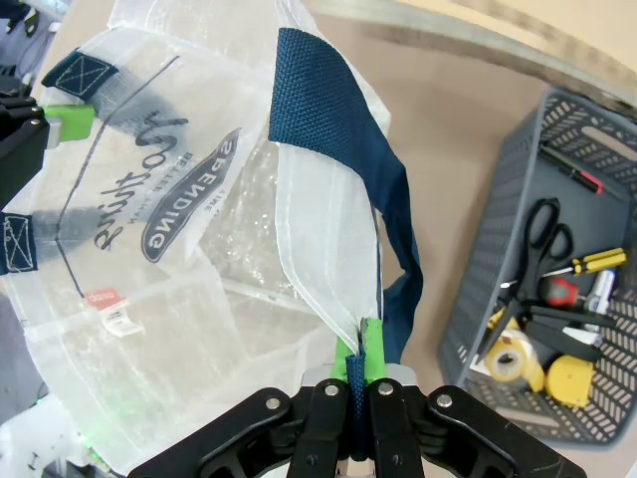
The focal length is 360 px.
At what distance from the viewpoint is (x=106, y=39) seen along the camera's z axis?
0.508 ft

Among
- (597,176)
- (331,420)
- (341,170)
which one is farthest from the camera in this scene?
(597,176)

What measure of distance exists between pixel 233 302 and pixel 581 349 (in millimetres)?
422

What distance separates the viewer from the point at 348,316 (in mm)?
126

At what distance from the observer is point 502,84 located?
378mm

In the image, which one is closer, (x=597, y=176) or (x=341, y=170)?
(x=341, y=170)

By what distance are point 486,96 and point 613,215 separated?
0.230 metres

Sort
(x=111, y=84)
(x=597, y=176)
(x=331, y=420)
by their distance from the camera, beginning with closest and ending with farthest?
(x=331, y=420) < (x=111, y=84) < (x=597, y=176)

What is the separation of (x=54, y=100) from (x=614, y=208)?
1.886 feet

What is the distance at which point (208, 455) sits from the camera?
70mm

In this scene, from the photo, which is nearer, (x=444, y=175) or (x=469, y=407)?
(x=469, y=407)

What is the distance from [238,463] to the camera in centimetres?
7.7

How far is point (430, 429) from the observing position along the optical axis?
8.6 centimetres

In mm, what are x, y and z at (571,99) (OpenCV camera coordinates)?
(220, -128, 237)

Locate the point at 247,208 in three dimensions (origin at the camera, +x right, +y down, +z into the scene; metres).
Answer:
(-0.080, -0.042, 0.391)

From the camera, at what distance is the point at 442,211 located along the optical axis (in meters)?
0.390

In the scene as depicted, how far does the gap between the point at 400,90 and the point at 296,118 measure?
341mm

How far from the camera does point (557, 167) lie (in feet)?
1.137

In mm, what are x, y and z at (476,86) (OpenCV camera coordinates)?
(194, -198, 383)

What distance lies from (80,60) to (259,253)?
0.912 ft

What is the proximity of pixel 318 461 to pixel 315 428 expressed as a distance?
0.011m

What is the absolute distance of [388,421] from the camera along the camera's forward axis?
82 millimetres

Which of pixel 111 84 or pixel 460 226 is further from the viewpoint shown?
pixel 460 226
